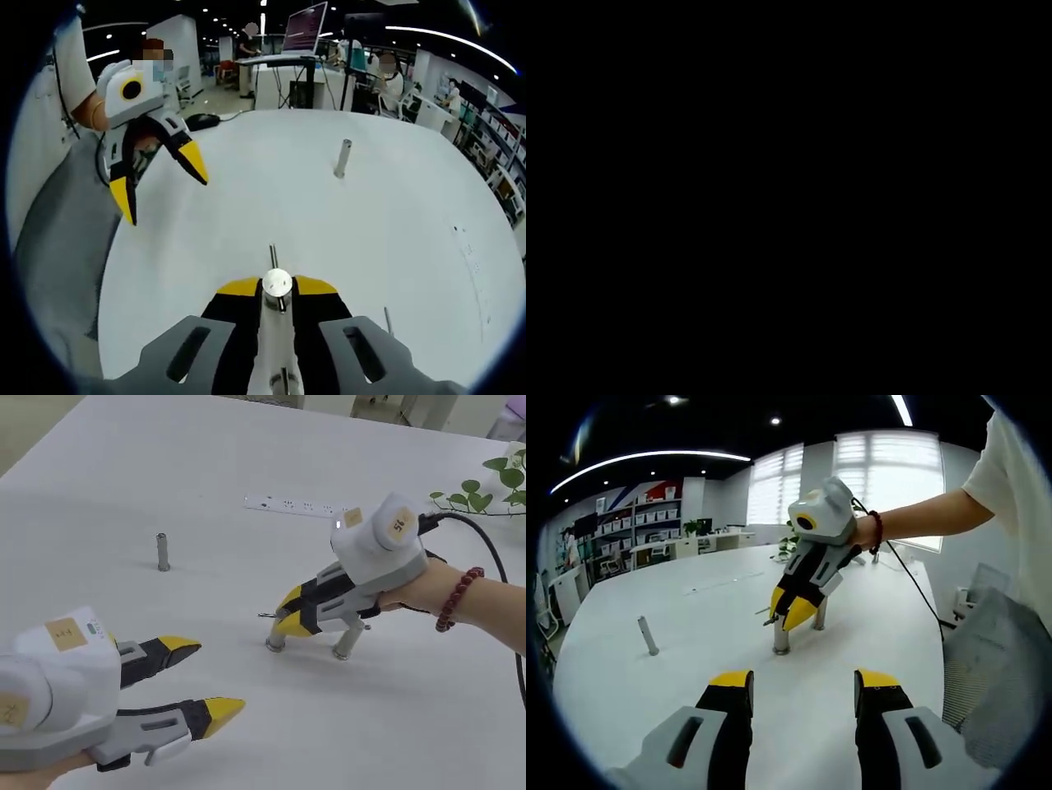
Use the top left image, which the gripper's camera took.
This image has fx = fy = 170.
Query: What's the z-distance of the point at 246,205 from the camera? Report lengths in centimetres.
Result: 22.9 centimetres
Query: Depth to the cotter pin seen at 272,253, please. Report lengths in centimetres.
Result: 17.9 centimetres
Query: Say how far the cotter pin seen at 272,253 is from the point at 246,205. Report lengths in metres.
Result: 0.078 metres
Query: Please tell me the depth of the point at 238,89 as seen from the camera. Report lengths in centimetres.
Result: 374.0 centimetres
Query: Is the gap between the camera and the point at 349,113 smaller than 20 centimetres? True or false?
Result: False
